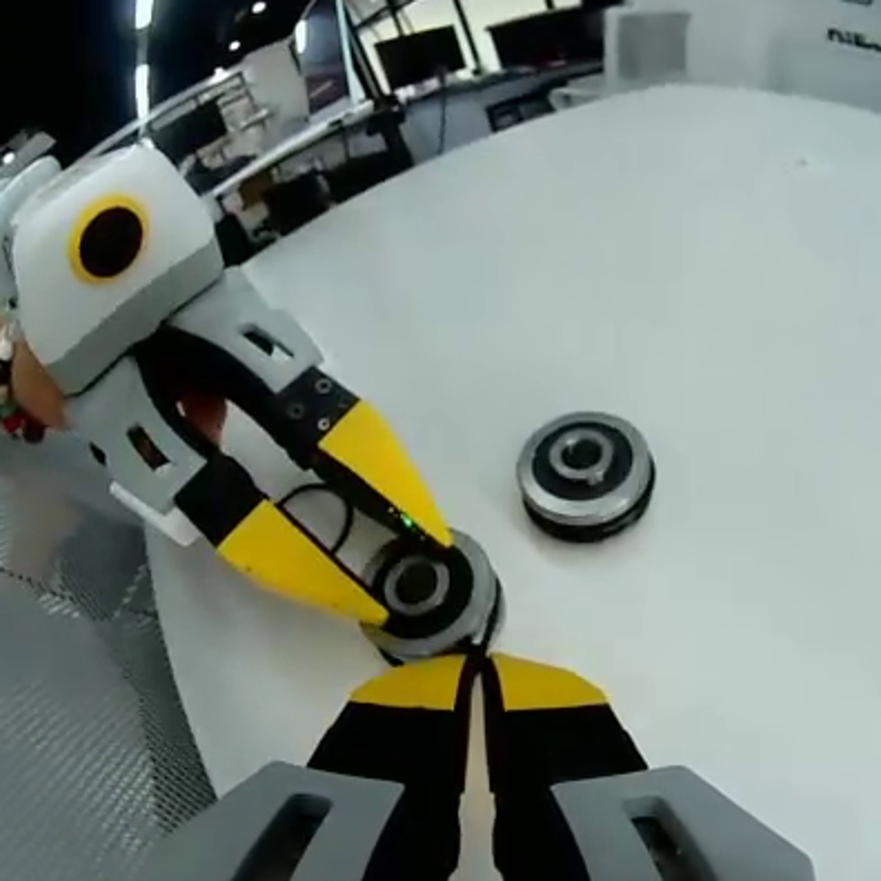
Operator: Depth reading at the small round metal wheel at (588, 468)? [inches]
Robot: 5.5 inches.
Operator: Can the hand, opened 3 inches, get around the small round metal wheel at (588, 468)? Write 1 for yes and 0 for no.
Robot: 1
